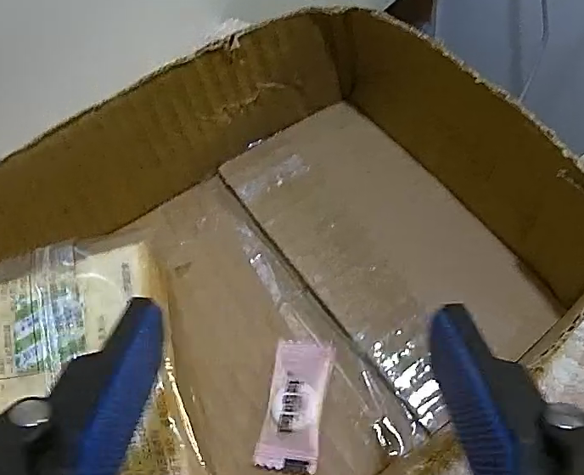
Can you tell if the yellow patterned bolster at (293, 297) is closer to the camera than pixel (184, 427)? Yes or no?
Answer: I can't spot any yellow patterned bolster.
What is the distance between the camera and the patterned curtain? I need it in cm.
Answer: No patterned curtain in view, so I can't say.
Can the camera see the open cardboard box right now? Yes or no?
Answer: Yes.
